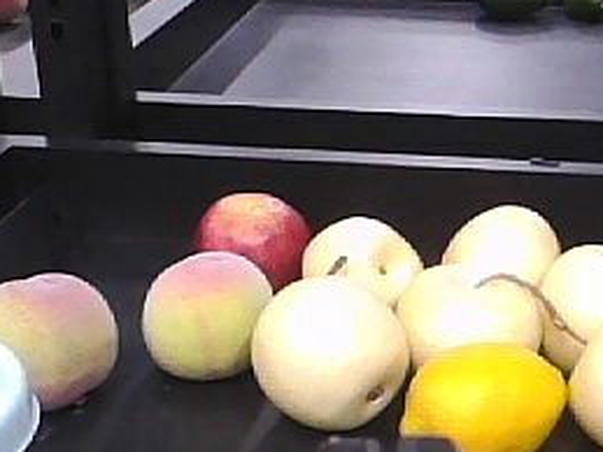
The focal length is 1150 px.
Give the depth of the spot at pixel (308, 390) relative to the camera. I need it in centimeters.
~60.4 centimetres
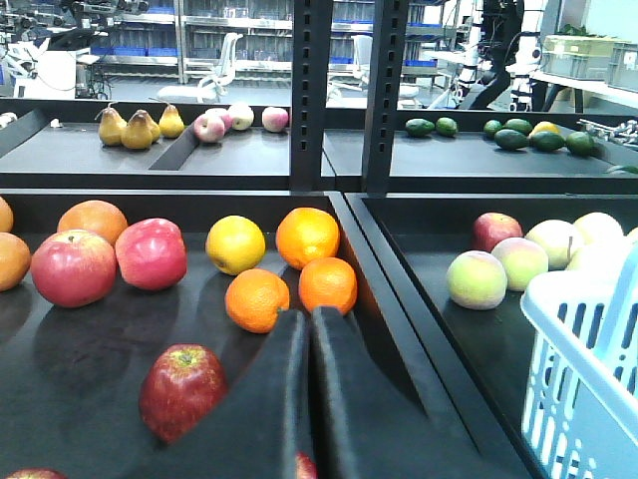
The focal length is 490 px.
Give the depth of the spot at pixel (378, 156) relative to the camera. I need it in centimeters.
~84.3 centimetres
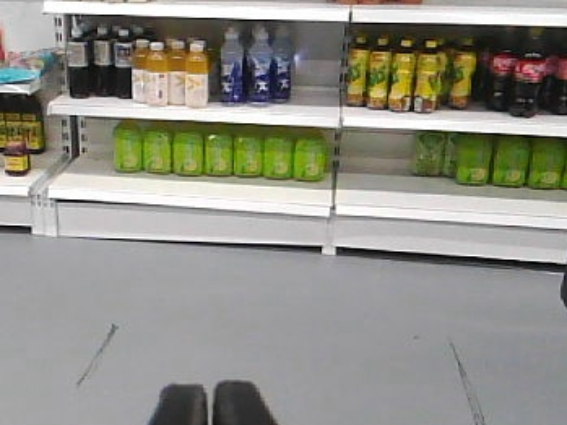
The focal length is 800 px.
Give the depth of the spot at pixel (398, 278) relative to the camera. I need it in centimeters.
~232.4 centimetres
